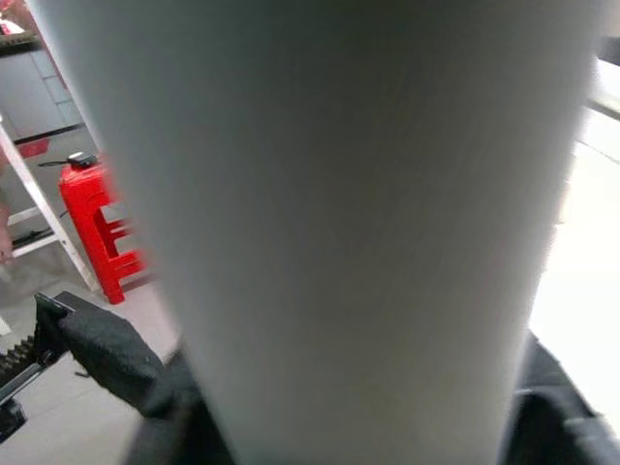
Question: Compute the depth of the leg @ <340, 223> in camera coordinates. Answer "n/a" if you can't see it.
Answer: 49mm.

